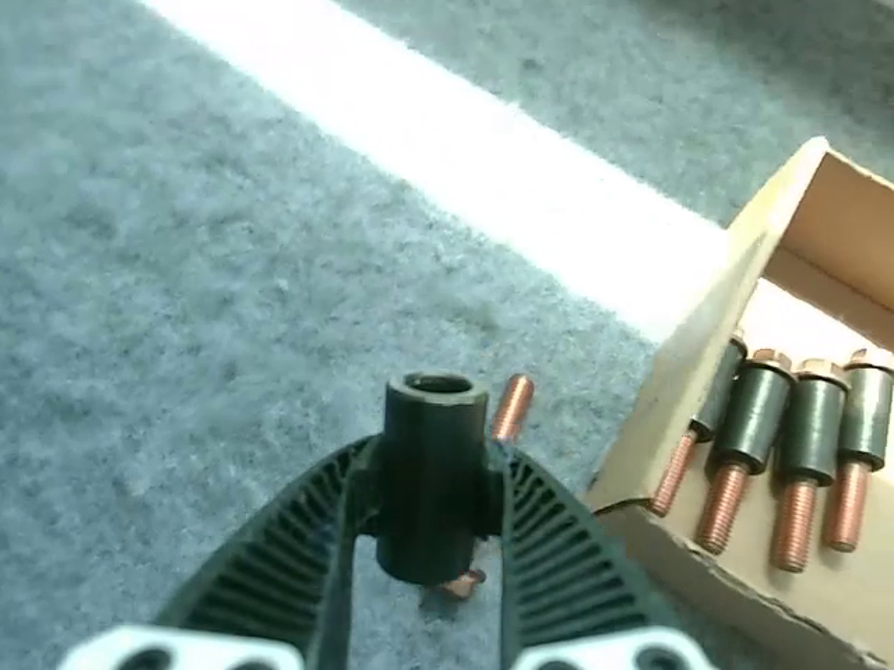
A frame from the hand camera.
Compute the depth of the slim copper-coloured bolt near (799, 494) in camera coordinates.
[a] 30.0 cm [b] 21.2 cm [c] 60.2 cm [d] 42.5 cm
b

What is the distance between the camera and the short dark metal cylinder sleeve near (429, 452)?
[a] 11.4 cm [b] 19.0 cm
a

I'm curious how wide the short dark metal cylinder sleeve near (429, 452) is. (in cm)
1.9 cm

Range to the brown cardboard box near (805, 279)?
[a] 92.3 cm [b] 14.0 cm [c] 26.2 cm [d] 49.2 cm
c

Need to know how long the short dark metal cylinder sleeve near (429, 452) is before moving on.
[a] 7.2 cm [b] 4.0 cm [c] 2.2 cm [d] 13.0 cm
b

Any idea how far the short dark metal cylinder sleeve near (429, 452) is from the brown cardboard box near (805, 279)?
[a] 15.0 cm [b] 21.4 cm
b

